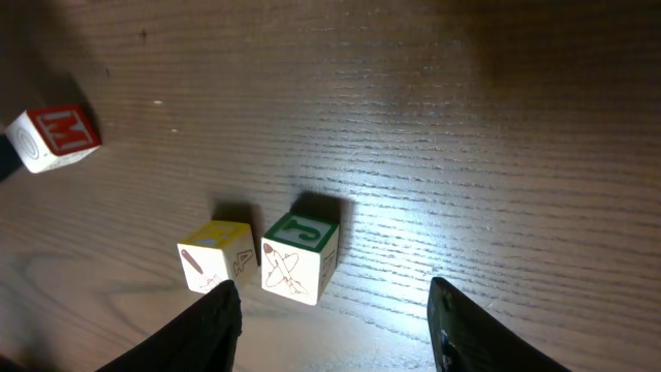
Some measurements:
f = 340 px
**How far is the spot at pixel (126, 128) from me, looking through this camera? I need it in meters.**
0.202m

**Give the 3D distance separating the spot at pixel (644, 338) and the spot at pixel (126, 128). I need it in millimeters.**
279mm

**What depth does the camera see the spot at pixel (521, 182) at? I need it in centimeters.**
13.5cm

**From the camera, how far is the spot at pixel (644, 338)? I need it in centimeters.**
13.8cm

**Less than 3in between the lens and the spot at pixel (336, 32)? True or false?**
False

